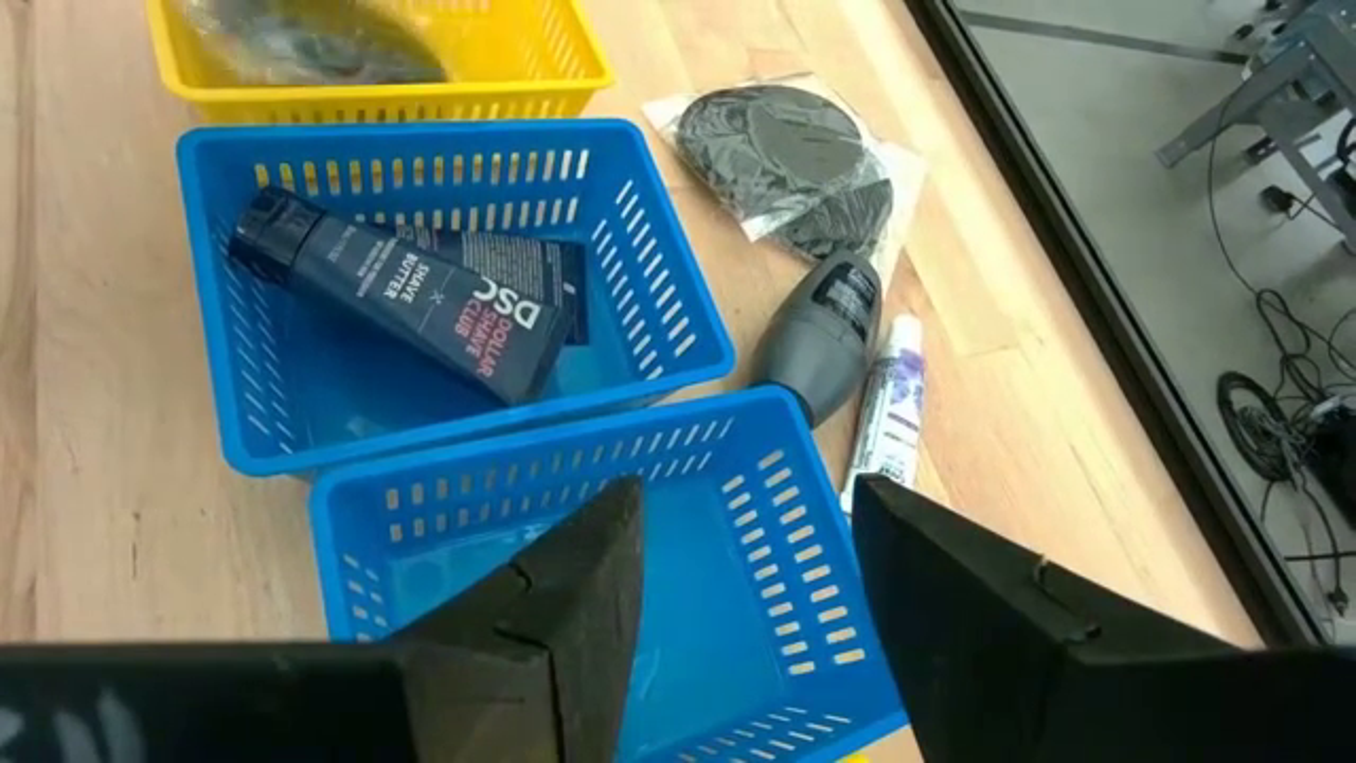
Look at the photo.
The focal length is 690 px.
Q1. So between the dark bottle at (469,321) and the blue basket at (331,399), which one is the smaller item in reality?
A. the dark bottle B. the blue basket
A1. A

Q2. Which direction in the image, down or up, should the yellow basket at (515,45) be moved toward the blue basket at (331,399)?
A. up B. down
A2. B

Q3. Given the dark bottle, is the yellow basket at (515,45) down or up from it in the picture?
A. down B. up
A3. B

